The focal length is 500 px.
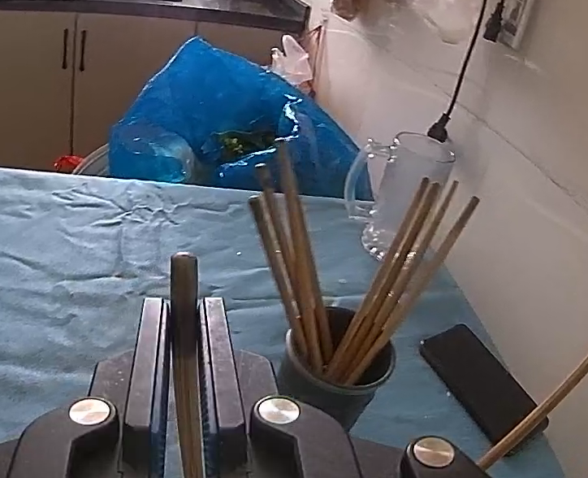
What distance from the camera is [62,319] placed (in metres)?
0.422

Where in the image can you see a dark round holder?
(335, 378)

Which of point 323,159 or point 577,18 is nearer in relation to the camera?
point 577,18

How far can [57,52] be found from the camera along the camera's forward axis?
4.305 ft

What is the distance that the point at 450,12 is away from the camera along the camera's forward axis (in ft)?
2.363

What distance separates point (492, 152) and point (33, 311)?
2.182ft

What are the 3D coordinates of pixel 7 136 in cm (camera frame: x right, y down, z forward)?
(-93.5, -32.8, 142.4)

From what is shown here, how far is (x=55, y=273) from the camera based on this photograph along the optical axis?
0.465 meters

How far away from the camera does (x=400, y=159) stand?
58.3 cm

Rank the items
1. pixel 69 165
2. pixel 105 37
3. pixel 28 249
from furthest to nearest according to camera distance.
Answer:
pixel 105 37, pixel 69 165, pixel 28 249

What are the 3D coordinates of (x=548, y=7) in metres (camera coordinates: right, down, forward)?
(0.378, -0.302, 0.584)

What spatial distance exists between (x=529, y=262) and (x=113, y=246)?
0.550 metres

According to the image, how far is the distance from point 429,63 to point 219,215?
52.7 centimetres

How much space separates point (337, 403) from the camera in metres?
0.339

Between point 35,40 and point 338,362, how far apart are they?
1.381 m

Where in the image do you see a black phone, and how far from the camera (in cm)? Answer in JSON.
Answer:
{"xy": [477, 382], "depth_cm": 48.7}

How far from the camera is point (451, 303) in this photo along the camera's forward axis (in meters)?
0.597

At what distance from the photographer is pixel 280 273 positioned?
0.307 m

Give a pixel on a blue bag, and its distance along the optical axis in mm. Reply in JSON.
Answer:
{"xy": [230, 128], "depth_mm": 932}

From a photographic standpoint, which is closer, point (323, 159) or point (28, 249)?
point (28, 249)
